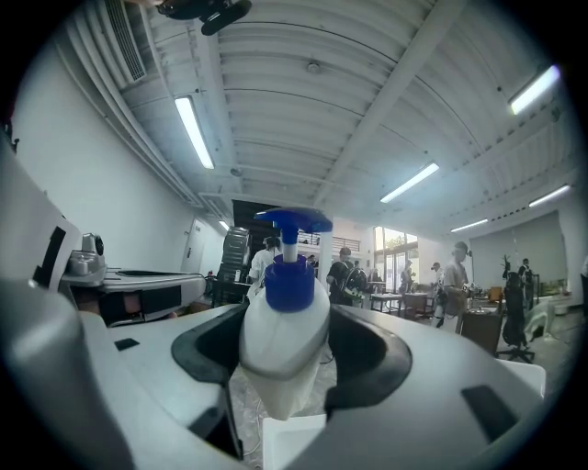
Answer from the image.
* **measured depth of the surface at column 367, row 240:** 524.3 cm
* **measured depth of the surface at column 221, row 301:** 230.6 cm
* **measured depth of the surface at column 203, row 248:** 425.4 cm
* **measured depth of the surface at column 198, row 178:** 255.1 cm
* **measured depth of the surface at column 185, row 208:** 296.9 cm
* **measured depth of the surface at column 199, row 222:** 376.4 cm
